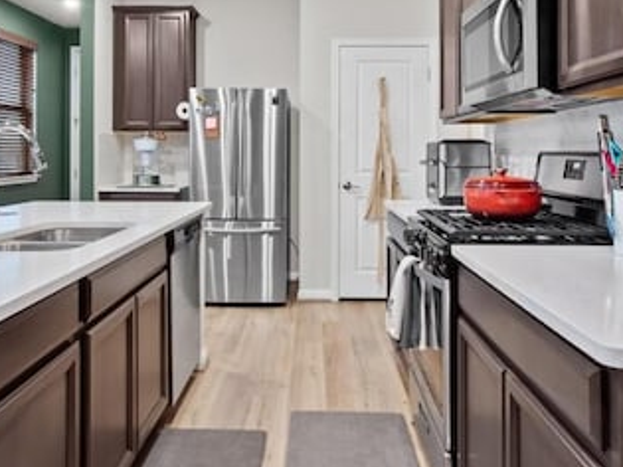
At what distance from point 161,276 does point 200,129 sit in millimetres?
2489

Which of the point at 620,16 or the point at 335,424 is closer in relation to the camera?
the point at 620,16

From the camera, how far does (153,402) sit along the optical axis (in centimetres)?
240

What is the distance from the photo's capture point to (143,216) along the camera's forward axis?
260 centimetres

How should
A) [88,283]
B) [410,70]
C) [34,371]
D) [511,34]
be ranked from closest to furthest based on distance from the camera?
[34,371] < [88,283] < [511,34] < [410,70]

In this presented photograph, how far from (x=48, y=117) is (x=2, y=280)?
6.15m

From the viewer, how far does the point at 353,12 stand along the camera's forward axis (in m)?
4.69

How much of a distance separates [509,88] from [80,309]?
1511 mm

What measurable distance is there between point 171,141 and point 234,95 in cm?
100

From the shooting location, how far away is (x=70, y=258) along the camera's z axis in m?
1.57

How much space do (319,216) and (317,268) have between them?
0.41 metres

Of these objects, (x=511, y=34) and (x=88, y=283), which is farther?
(x=511, y=34)

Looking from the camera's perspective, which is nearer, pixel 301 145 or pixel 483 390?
pixel 483 390

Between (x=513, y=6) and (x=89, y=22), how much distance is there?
12.3 feet

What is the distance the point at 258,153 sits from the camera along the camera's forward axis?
4.70 m

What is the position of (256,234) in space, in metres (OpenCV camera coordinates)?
(-0.43, -0.01, 4.73)

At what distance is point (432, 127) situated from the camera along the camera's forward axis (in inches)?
188

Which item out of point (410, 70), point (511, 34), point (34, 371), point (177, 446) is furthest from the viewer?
point (410, 70)

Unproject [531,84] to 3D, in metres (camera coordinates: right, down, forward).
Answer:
(0.68, -0.47, 1.88)

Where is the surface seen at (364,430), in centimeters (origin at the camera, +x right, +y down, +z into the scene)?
(22, 82, 271)

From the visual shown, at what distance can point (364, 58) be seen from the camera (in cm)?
474

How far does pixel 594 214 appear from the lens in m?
2.13

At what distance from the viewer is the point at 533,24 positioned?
1818 mm
